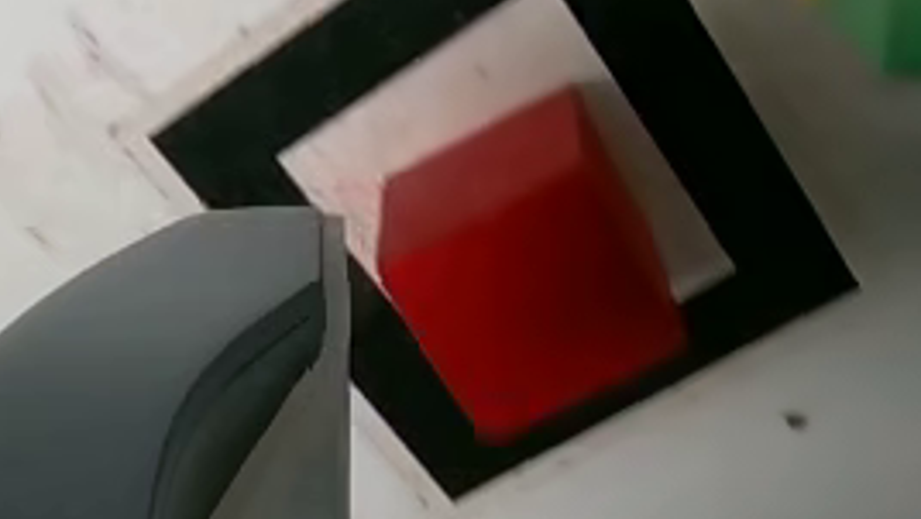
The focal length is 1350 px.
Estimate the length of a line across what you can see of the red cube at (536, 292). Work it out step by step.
Physical size ~ 5.3 cm
Opposite edges: (457, 142), (591, 397)
Apparent size = sqrt((591 - 457)**2 + (397 - 142)**2) = 288 px
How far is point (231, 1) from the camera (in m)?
0.242
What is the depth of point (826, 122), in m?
0.243
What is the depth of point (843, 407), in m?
0.275
